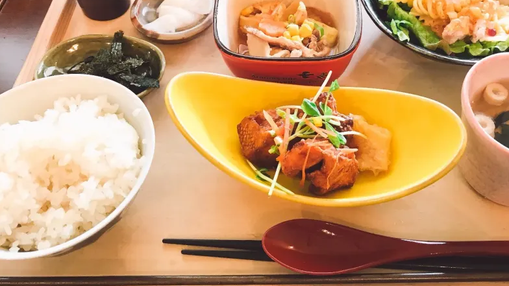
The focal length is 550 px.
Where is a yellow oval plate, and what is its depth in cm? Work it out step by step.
Location: (386, 109)
Edge pixels: (168, 109), (461, 153)
Size in the image = sqrt((461 - 168)^2 + (153 - 109)^2) = 296 px
Actual size: about 18.4 cm
Distance from the camera = focal length * actual size / size in the image = 550 * 18.4 / 296 = 34.2 cm
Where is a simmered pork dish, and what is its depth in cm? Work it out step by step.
Location: (314, 143)
Edge pixels: (239, 137), (389, 151)
Size in the image = sqrt((389 - 239)^2 + (151 - 137)^2) = 151 px
Actual size: about 9.2 cm
Distance from the camera = focal length * actual size / size in the image = 550 * 9.2 / 151 = 33.5 cm
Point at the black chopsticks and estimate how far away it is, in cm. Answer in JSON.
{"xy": [415, 264], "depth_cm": 31.4}
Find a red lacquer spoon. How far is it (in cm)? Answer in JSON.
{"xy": [384, 250], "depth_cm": 31.5}
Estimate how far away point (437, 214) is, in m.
0.341
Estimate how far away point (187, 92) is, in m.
0.345
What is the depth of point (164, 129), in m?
0.384
